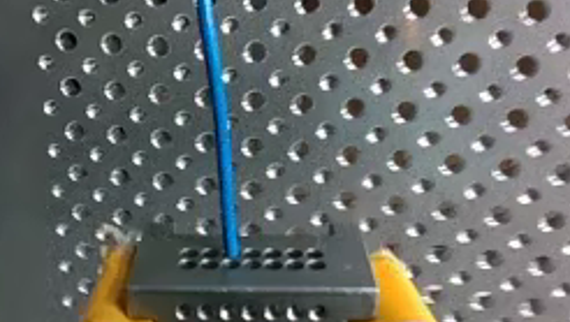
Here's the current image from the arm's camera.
which is nearer, the grey connector at <249, 276> or the spot at pixel <251, 26> -> The grey connector at <249, 276>
The spot at pixel <1, 288> vs the spot at pixel <110, 42>, which is nearer the lens? -> The spot at pixel <110, 42>
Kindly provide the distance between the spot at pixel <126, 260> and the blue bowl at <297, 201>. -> Blue bowl not found
Compute the depth of the spot at pixel <283, 165> in camera coordinates. -> 11.5 inches
